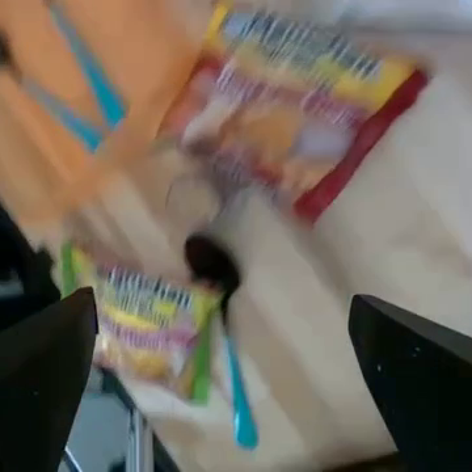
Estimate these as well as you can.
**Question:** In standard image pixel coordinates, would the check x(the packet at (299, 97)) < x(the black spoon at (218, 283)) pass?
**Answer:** no

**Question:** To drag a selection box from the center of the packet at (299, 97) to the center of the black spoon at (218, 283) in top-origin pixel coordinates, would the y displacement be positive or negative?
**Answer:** positive

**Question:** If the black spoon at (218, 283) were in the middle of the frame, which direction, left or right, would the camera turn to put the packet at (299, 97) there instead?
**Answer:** right

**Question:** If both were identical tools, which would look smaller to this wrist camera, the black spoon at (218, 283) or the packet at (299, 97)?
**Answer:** the black spoon

